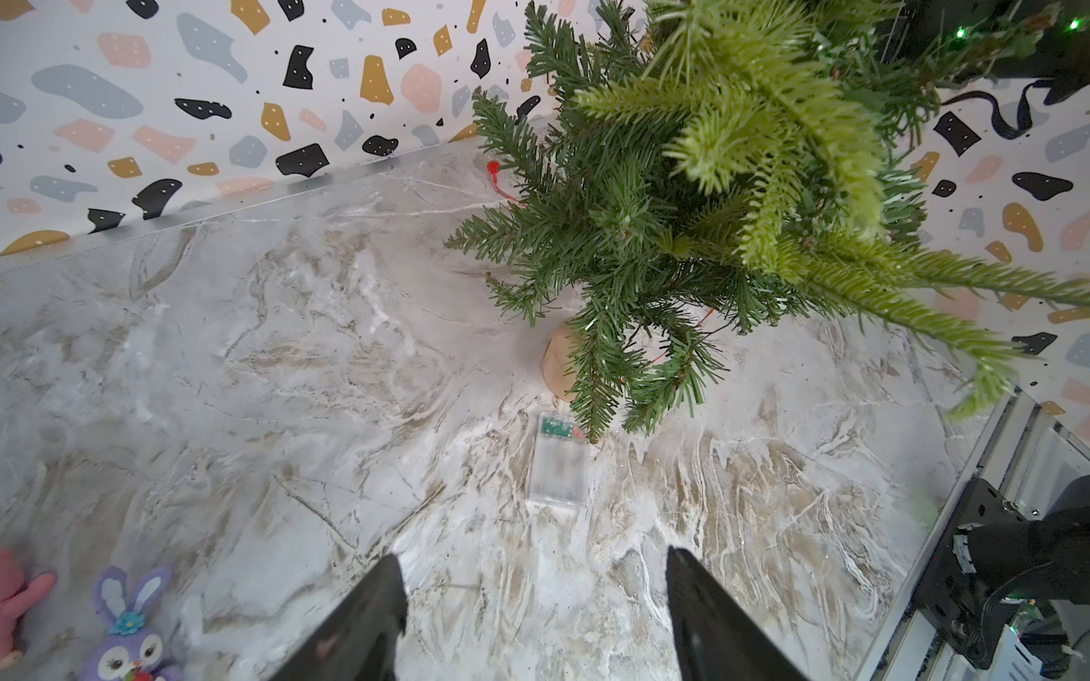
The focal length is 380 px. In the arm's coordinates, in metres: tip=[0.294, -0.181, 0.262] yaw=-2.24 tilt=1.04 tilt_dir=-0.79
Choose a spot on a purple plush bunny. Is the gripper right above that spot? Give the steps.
Purple plush bunny: pixel (130, 656)
Where the gripper would land: (475, 599)
Offset right in the picture ≈ -0.211 m
Offset up in the picture ≈ -0.030 m
Picture right, in the arm's axes = (cos(yaw), sin(yaw)) = (cos(-2.24), sin(-2.24)) = (-0.620, -0.784)
Picture up, in the arm's axes = (-sin(yaw), cos(yaw)) = (0.784, -0.620)
Move = offset right · picture right + offset up · picture up = -0.211 · (-0.620, -0.784) + (-0.030) · (0.784, -0.620) = (0.107, 0.184) m
Target = tip + move = (0.294, -0.181) + (0.107, 0.184) = (0.401, 0.003) m
Distance to move = √(0.107² + 0.184²) = 0.213 m
Lined up (within 0.02 m)? 0.213 ≥ 0.02, so no
